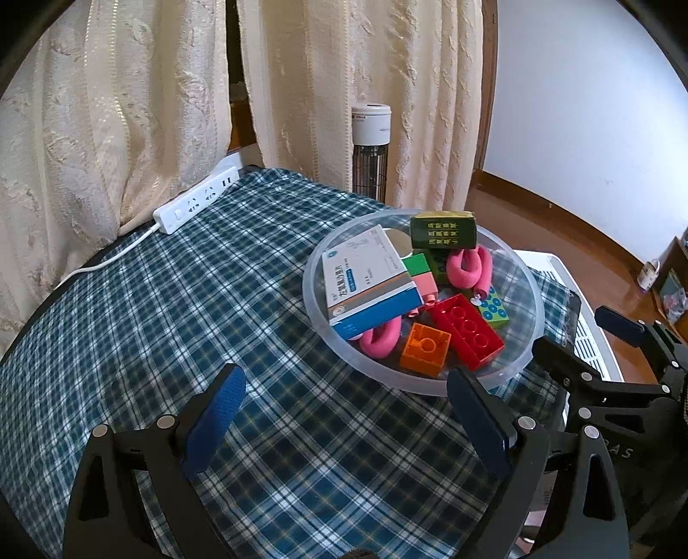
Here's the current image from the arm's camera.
Q1. what is distance of the spot at pixel <389, 502> to the camera
A. 27.5 cm
B. 13.0 cm
A1. B

Q2. Say which is nearer to the lens: the spot at pixel <341, 117> or the spot at pixel <208, 120>.
A. the spot at pixel <208, 120>
B. the spot at pixel <341, 117>
A2. A

Q3. Please give distance of the spot at pixel <232, 149> from the spot at pixel <151, 267>.
A. 18.2 cm
B. 34.3 cm
A3. B

